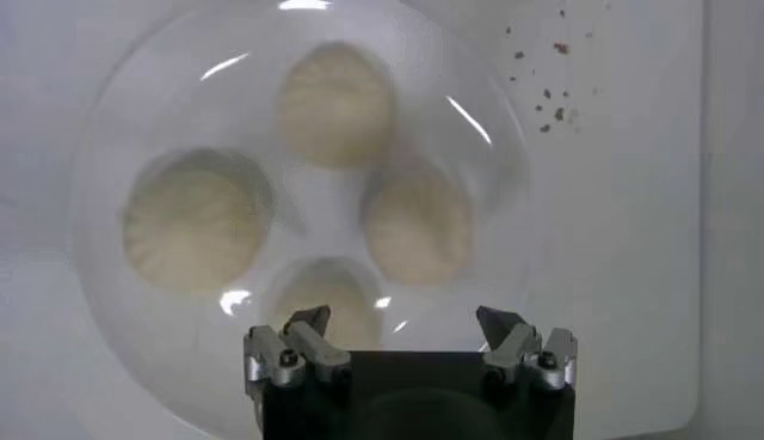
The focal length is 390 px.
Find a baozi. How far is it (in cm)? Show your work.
Pixel: (412, 224)
Edge pixels: (402, 169), (434, 284)
Span in pixels = sqrt((434 - 402)^2 + (284 - 169)^2) = 119 px
Physical span ≈ 9.4 cm
Distance from the camera = focal length * physical span / span in pixels = 390 * 9.4 / 119 = 30.8 cm
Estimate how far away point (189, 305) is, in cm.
27.0
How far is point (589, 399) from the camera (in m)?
0.35
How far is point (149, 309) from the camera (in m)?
0.26
